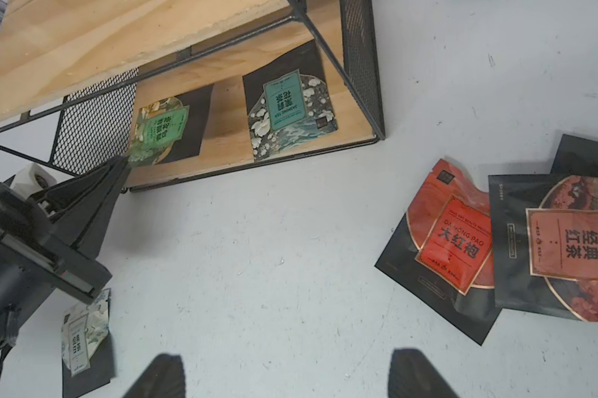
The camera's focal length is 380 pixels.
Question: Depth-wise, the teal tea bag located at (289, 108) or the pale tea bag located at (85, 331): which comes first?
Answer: the teal tea bag

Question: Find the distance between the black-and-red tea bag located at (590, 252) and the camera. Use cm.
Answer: approximately 20.8 centimeters

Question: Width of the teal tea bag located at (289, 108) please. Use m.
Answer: approximately 0.075 meters

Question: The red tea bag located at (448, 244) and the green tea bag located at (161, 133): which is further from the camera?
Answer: the green tea bag

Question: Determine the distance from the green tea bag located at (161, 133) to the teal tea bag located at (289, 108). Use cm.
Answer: approximately 14.9 centimeters

